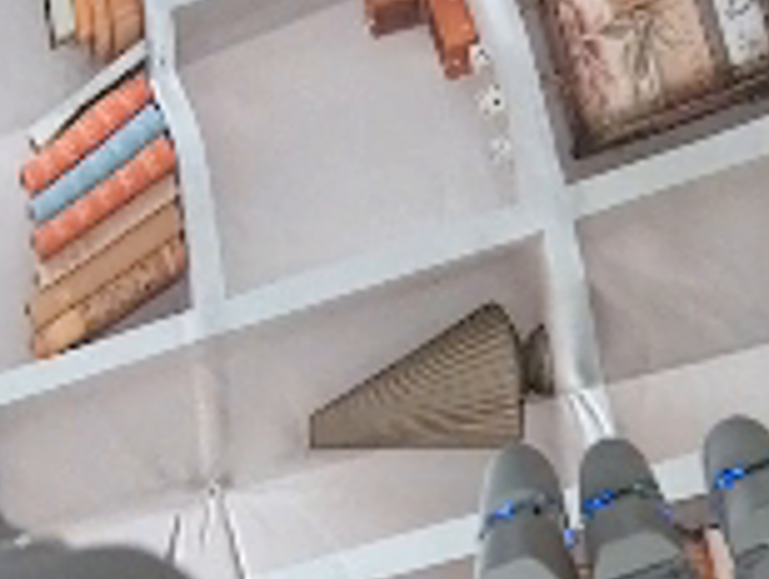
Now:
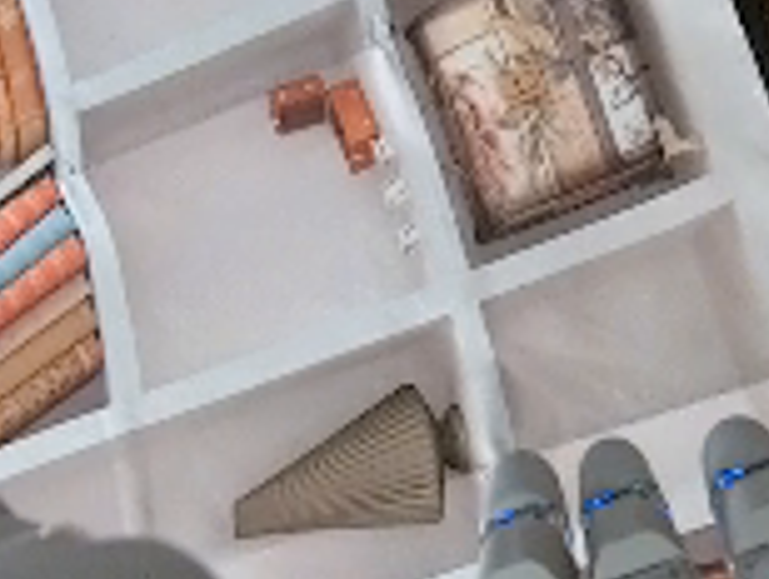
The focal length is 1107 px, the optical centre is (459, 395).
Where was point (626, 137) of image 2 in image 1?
[741, 48]
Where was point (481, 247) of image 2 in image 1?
[579, 161]
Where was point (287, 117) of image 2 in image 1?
[382, 18]
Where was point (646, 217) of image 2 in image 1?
[758, 134]
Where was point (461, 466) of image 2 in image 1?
[545, 390]
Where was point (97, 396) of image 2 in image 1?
[180, 299]
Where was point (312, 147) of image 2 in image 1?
[407, 50]
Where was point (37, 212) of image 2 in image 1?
[129, 110]
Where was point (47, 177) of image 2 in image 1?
[140, 74]
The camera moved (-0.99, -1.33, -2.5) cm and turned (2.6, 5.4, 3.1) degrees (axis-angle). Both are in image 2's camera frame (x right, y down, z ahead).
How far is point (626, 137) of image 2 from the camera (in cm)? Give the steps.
In image 1: (741, 48)
Lens distortion: small, but non-square pixels can throw off triangulation
Estimated depth ≈ 60.5 cm
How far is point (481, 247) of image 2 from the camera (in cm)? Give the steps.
In image 1: (579, 161)
Lens distortion: small, but non-square pixels can throw off triangulation
Estimated depth ≈ 61.9 cm
